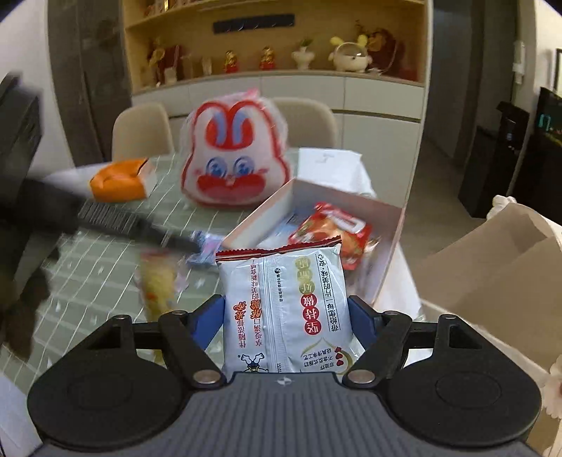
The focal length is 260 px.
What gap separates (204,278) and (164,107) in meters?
1.265

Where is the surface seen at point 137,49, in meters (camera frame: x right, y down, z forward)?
(-0.924, -1.185, 1.132)

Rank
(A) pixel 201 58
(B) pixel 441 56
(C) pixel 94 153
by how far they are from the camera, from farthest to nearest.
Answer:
(B) pixel 441 56 → (C) pixel 94 153 → (A) pixel 201 58

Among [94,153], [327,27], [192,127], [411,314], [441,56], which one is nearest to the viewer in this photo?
[411,314]

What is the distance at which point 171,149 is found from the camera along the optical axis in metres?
1.266

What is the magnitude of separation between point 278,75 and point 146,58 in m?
0.951

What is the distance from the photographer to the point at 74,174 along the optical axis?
76.7 cm

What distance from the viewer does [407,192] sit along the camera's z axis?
55.35 inches

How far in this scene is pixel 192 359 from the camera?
2.44 inches

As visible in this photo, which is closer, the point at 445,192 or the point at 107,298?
the point at 107,298

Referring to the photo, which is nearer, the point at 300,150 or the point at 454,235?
the point at 300,150

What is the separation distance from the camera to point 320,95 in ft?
3.833

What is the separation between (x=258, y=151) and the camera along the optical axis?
43.2 cm

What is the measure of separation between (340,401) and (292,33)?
164.8 centimetres

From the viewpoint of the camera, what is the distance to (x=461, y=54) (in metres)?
1.770

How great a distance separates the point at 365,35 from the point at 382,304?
1475 mm

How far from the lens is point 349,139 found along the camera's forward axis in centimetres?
127.5

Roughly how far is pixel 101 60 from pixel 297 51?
1296 millimetres

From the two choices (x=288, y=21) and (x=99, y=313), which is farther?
(x=288, y=21)

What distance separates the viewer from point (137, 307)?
32.1 centimetres

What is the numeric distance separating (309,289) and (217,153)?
0.358 meters

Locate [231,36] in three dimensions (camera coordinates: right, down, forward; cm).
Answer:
(-32.0, -120.7, 121.0)

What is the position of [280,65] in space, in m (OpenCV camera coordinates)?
(-0.024, -1.007, 1.296)
